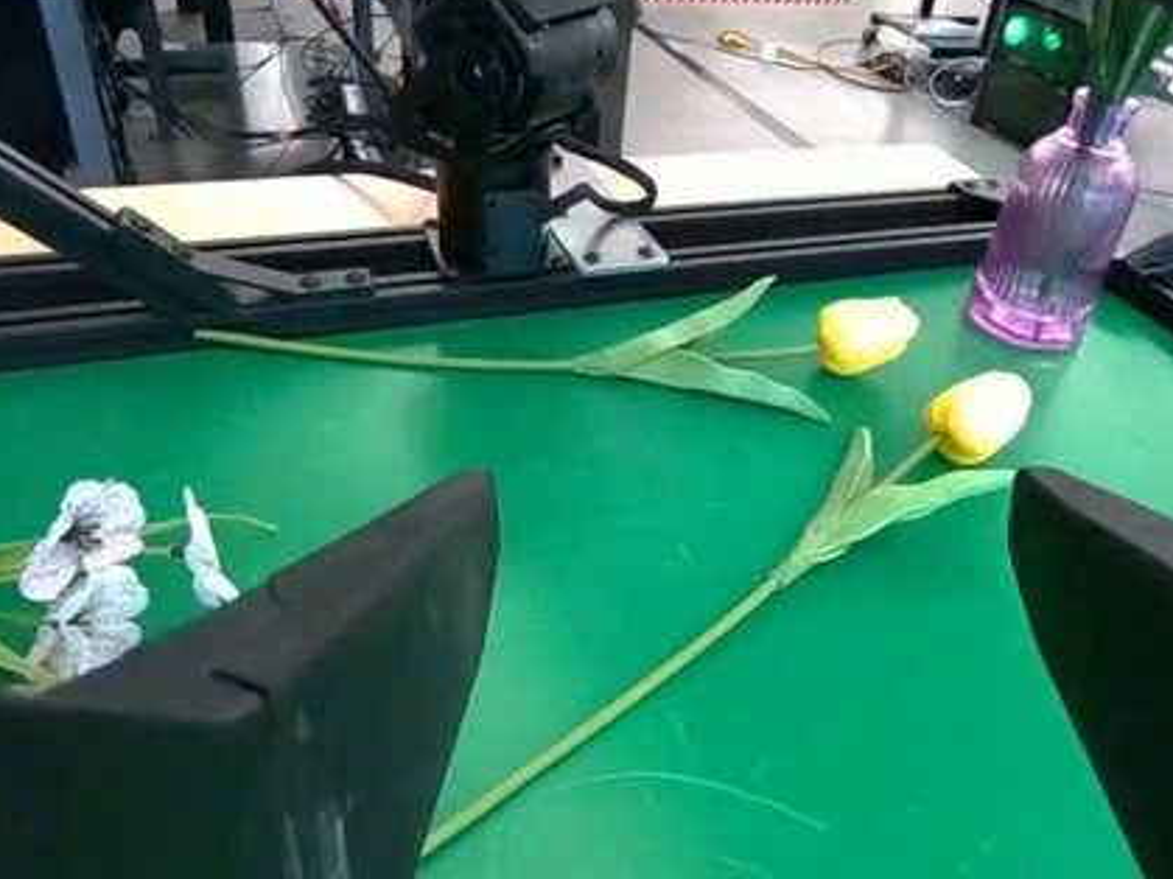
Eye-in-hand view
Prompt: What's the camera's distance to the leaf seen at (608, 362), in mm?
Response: approximately 434 millimeters

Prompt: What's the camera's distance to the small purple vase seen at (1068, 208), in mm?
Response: approximately 463 millimeters

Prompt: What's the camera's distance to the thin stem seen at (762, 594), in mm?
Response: approximately 323 millimeters

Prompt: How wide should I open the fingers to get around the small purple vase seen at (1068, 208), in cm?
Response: approximately 6 centimeters

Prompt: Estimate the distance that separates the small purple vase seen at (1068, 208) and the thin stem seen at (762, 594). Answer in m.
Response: approximately 0.28 meters

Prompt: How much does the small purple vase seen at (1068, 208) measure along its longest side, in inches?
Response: approximately 5 inches

